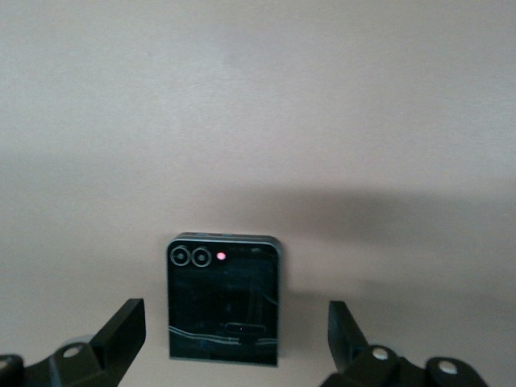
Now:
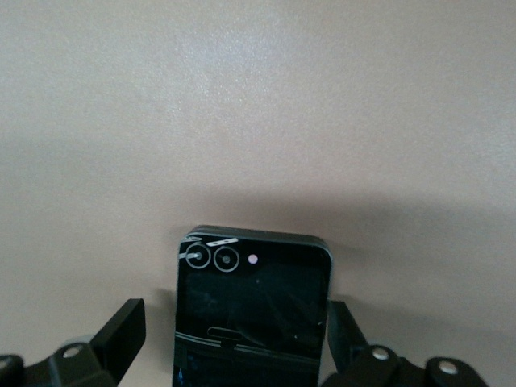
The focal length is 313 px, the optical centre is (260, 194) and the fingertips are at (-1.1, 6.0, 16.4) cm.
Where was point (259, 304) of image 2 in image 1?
[230, 290]
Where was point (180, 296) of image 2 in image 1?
[169, 286]
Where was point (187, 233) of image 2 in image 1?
[171, 239]
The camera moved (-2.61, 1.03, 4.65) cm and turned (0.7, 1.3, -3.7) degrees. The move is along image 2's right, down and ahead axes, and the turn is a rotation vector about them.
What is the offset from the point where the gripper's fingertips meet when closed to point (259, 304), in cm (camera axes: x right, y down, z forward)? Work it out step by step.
Match in image 1: (230, 290)
Lens distortion: small
With the camera's turn undone = (230, 290) rotated by (-0.7, -1.3, 3.7) degrees = (216, 292)
Parallax in x = 216 - 259 = -43 px
Pixels from centre = 216 - 260 = -44 px
Depth = (focal length * move right - pixels from centre * move ahead) / parallax = (313 * (-2.61) - (-44) * 4.65) / (-43) = (-816.93 - (-204.6)) / (-43) = -612.33 / (-43) = 14.2 cm
Right of the camera = (x - centre x) * depth / focal length = (259 - 260) * 14.2 / 313 = 0.0 cm
Down from the camera = (y - centre y) * depth / focal length = (304 - 194) * 14.2 / 313 = 5.0 cm
Offset = (right, down, depth) - fingertips = (0.0, 5.0, 14.2) - (-1.1, 6.0, 16.4) = (1.1, -1.0, -2.2) cm
If I closed now, would that point be between the fingertips? maybe
